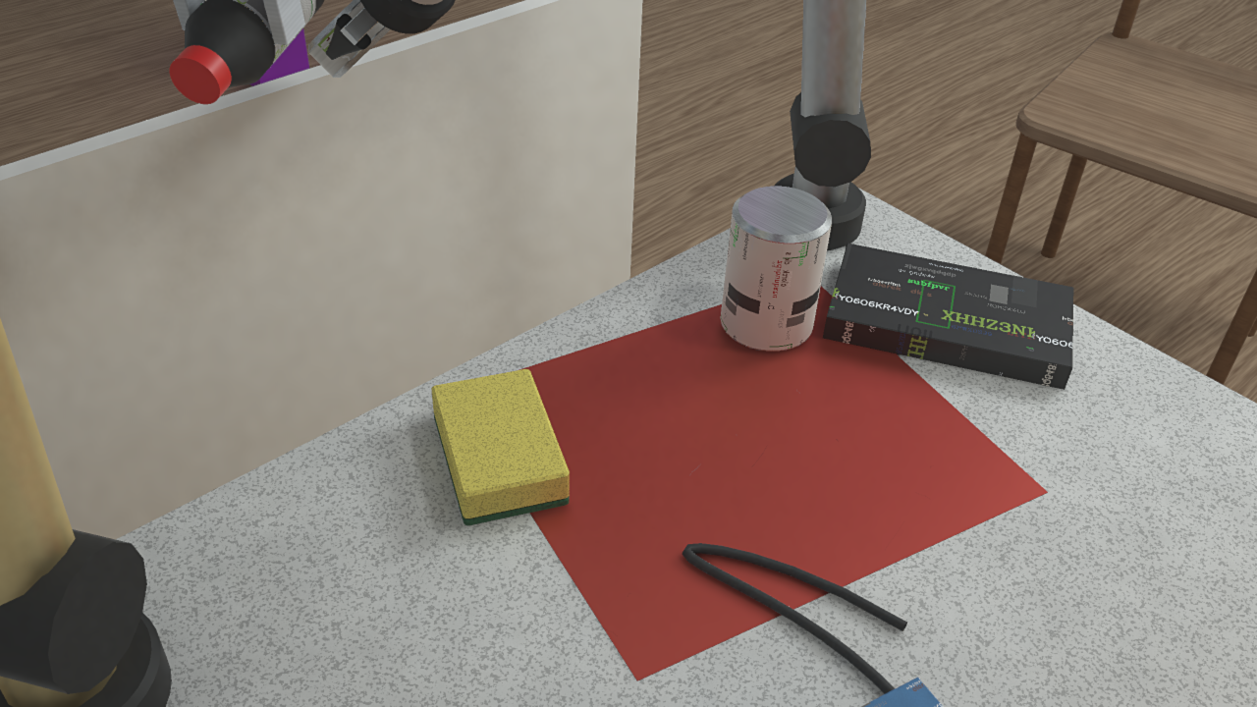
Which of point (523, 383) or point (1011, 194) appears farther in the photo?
point (1011, 194)

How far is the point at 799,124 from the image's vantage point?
0.96 metres

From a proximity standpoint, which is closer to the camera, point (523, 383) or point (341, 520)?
point (341, 520)

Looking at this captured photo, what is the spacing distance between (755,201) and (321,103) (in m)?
0.42

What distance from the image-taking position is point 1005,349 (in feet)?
2.88

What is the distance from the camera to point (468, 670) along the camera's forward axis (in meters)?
0.67

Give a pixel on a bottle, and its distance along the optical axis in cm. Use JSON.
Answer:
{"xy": [227, 47], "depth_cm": 64.7}

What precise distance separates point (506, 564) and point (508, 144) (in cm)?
59.0

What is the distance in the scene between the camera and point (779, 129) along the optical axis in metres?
2.63

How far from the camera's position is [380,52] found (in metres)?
1.05

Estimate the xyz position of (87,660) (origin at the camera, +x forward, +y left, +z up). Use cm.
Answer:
(57.6, 26.9, -15.3)

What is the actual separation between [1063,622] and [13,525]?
1.927 ft

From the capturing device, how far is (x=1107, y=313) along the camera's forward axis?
2142 mm

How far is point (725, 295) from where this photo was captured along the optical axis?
2.953 ft

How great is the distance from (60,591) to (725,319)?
519 mm

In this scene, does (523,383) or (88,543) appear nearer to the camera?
(88,543)

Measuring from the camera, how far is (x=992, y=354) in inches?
34.63

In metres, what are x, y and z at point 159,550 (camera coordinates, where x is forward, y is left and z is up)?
(0.733, 0.297, -0.125)
